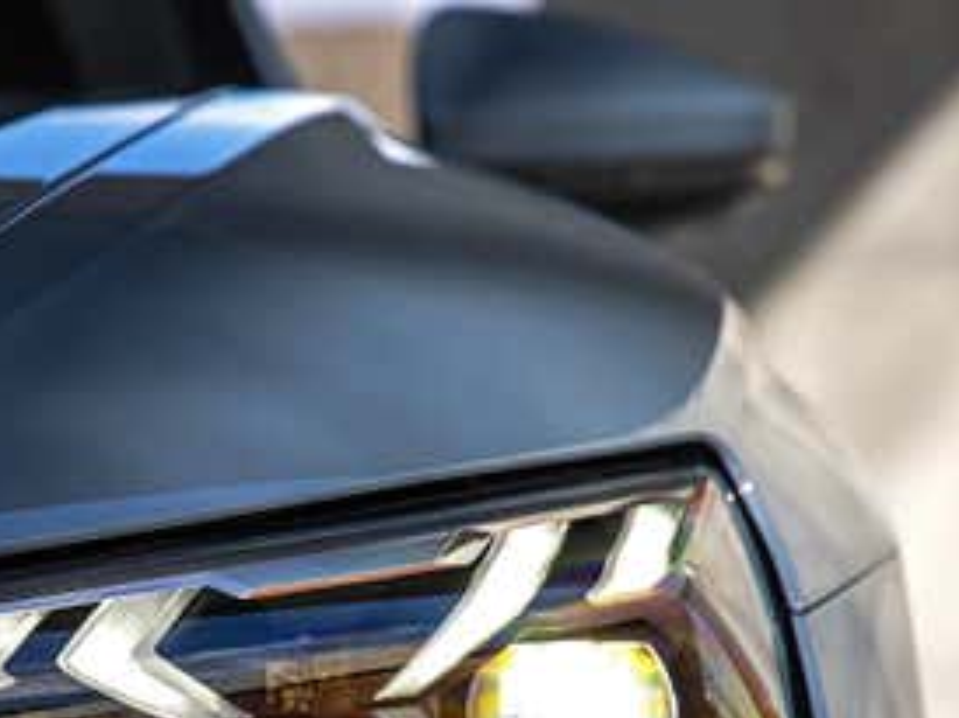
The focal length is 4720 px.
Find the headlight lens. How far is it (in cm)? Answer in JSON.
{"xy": [243, 705], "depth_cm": 177.7}
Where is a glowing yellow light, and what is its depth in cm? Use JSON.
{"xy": [572, 716], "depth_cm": 180.2}
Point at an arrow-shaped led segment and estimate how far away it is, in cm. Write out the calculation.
Pixel: (484, 604)
Opposite edges: (397, 698), (565, 520)
Apparent size = sqrt((565 - 397)^2 + (698 - 520)^2) = 245 px
Physical size: about 9.4 cm
Distance = focal length * physical size / apparent size = 4720 * 9.4 / 245 = 181.1 cm
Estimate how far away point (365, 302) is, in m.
1.950
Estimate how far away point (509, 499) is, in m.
1.840
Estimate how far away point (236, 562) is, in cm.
179.1
